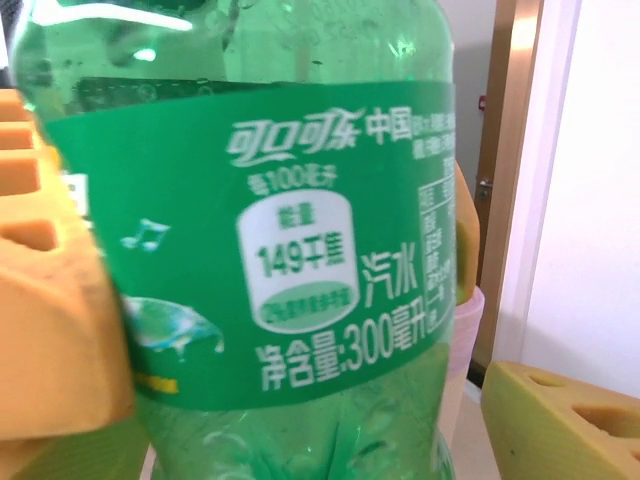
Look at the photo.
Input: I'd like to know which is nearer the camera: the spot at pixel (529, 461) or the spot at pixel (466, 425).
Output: the spot at pixel (529, 461)
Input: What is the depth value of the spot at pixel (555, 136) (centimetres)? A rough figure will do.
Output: around 67 cm
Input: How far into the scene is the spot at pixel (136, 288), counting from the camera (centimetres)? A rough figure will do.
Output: around 6 cm
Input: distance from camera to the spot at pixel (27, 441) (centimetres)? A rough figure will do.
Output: around 6 cm
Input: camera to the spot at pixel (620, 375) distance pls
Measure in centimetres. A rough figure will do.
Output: around 63 cm
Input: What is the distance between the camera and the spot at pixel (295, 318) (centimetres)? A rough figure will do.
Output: around 6 cm
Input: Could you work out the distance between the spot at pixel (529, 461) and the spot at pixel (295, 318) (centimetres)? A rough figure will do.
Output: around 5 cm
